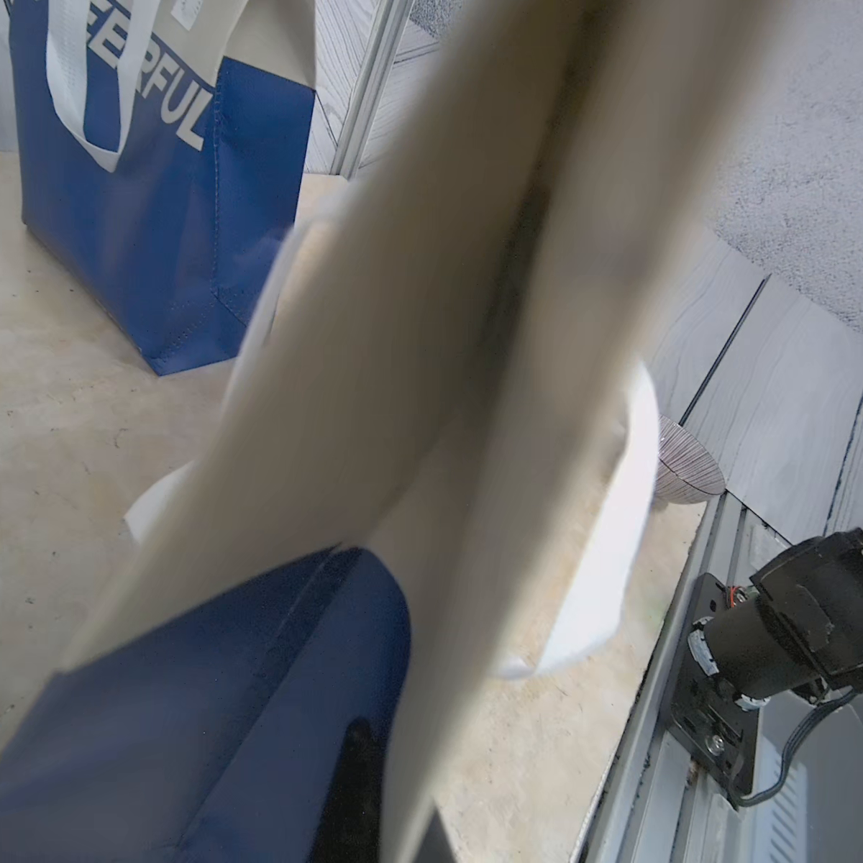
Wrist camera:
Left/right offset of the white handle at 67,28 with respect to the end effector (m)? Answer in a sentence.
The lateral shift required before the jaws line up with the white handle at 67,28 is 0.167m left.
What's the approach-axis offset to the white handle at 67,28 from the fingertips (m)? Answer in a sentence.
Measured along the approach axis, the fingertips are short of the white handle at 67,28 by 0.281m.
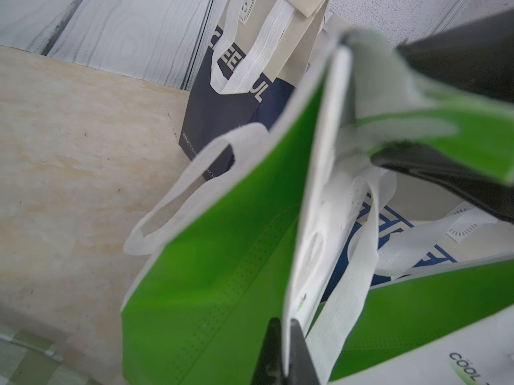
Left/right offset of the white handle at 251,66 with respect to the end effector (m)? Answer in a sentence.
The lateral shift required before the jaws line up with the white handle at 251,66 is 0.028m left.
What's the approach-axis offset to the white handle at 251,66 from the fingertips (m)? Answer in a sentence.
Measured along the approach axis, the fingertips are short of the white handle at 251,66 by 0.210m.
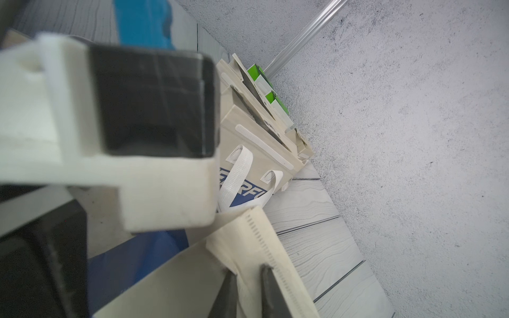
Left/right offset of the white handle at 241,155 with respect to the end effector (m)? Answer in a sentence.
The lateral shift required before the jaws line up with the white handle at 241,155 is 0.016m left.
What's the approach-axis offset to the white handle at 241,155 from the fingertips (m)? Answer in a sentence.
Measured along the approach axis, the fingertips are short of the white handle at 241,155 by 0.169m.
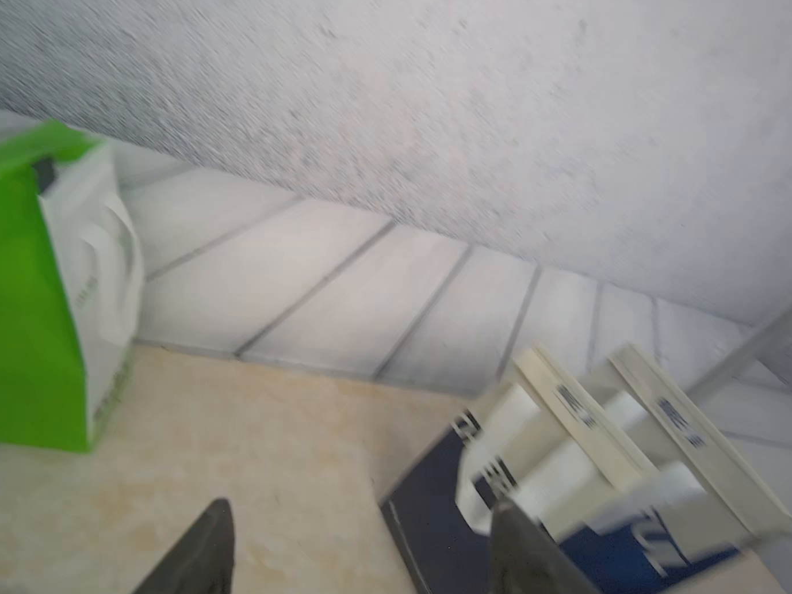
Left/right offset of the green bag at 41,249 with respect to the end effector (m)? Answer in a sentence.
The lateral shift required before the jaws line up with the green bag is 0.215m left.
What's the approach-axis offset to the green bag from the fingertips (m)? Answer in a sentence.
Measured along the approach axis, the fingertips are short of the green bag by 0.188m.
